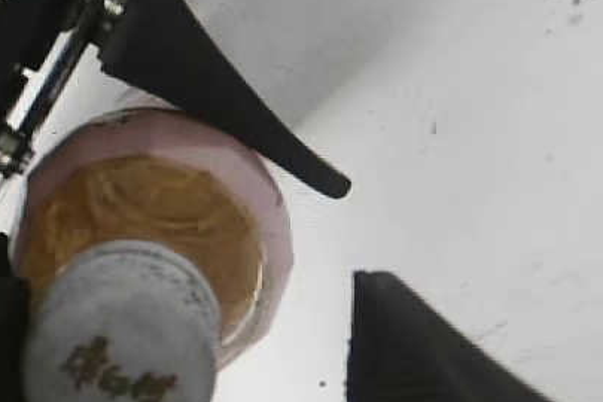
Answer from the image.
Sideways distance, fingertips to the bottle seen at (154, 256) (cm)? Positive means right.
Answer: -0.6
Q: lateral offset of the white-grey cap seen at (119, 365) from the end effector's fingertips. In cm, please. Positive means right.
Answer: -1.1
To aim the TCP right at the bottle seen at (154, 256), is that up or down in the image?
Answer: up
